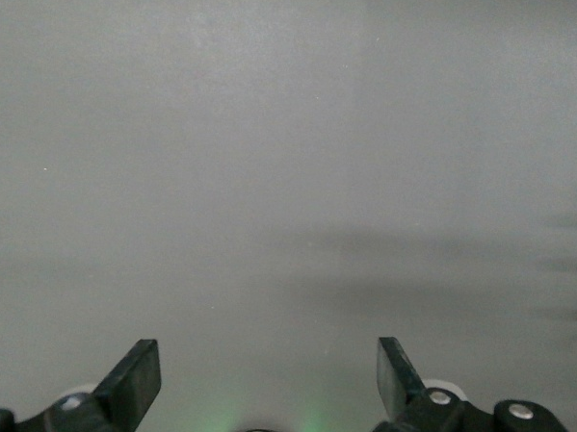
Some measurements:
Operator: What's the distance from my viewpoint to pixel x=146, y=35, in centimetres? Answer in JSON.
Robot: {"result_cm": 49.0}
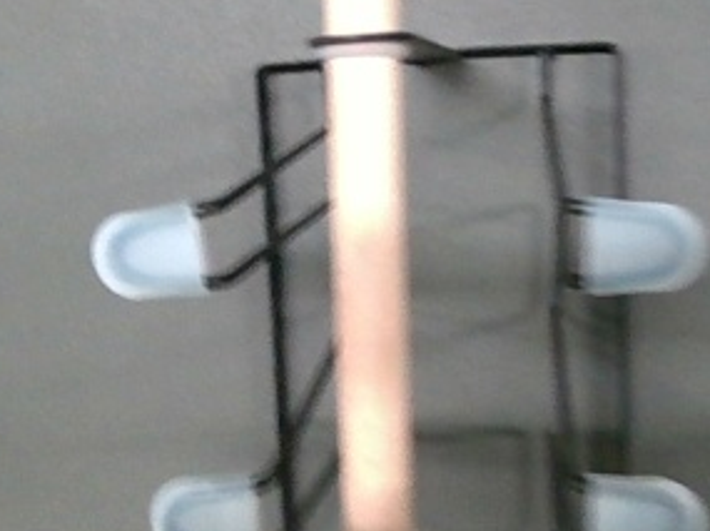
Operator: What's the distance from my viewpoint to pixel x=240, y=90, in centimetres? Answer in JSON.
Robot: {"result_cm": 36.1}
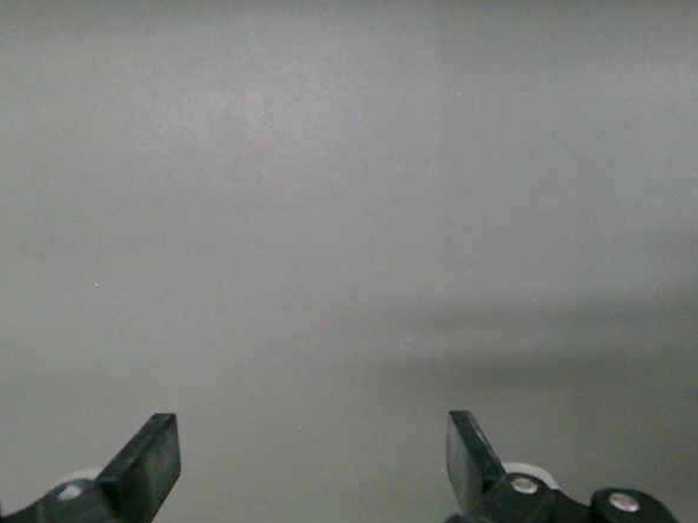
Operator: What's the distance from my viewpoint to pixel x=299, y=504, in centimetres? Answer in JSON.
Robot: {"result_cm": 60.0}
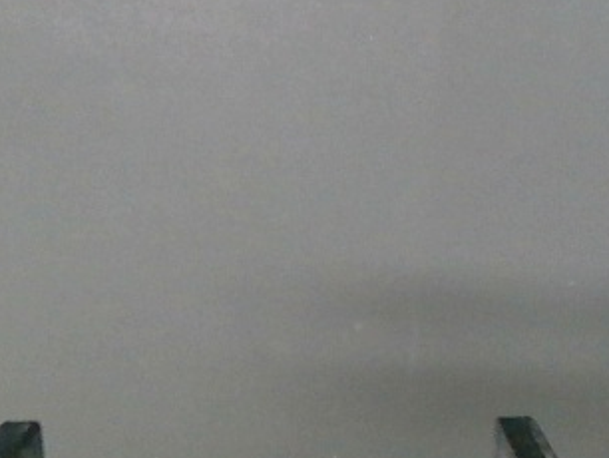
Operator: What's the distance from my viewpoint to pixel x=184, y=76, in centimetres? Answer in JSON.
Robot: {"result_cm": 53.2}
